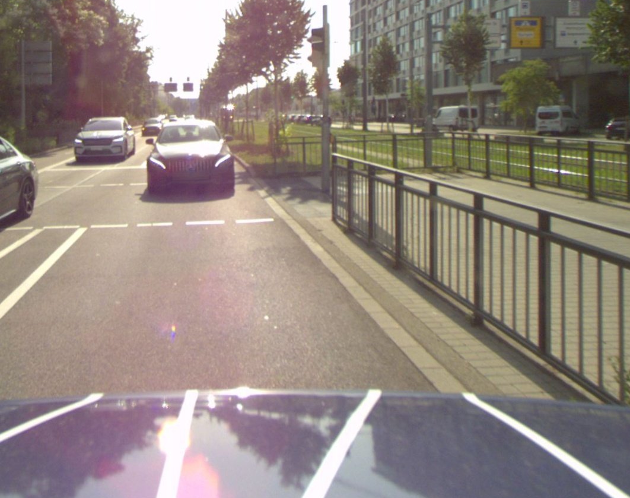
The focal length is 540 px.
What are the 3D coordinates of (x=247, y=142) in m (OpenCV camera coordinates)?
(-3.29, -4.91, 25.43)

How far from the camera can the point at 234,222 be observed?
8.41m

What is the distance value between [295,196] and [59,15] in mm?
22187

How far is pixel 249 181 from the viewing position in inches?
515

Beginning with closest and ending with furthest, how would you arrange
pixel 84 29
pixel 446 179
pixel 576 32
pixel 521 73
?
pixel 446 179, pixel 84 29, pixel 576 32, pixel 521 73

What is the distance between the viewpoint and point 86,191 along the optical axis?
11.8 m

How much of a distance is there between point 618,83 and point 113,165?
60.4 meters

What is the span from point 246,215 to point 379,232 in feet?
11.3

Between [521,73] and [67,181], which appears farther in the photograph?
[521,73]

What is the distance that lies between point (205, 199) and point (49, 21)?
2071cm

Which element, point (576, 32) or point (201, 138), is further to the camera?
point (576, 32)

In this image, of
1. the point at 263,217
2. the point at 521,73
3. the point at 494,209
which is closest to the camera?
the point at 263,217

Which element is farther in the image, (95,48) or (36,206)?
(95,48)

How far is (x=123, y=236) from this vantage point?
7414mm

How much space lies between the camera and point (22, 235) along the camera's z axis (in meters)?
7.39

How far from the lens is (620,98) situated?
62.7 meters

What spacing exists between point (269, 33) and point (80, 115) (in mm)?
25793

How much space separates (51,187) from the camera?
12467 millimetres

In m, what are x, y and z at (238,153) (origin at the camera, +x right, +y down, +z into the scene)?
(-2.89, -3.42, 19.71)

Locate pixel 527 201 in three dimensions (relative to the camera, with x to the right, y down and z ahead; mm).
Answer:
(3449, -891, 10277)

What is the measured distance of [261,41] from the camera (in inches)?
677

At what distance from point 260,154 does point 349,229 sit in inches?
513

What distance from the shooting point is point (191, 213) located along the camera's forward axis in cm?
909
